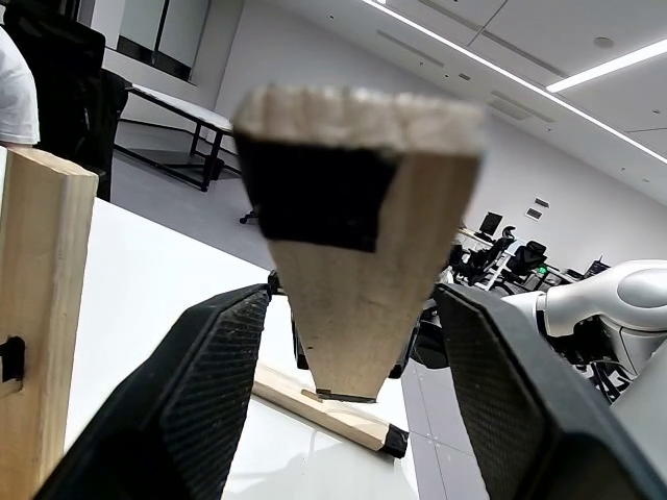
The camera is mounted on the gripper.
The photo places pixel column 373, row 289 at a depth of 0.08m.
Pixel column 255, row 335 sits 0.09m from the camera.
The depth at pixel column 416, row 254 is 0.07m.
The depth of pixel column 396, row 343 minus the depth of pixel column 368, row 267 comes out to 0.04m.
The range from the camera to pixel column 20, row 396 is 0.16m.
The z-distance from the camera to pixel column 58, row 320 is 0.16m.
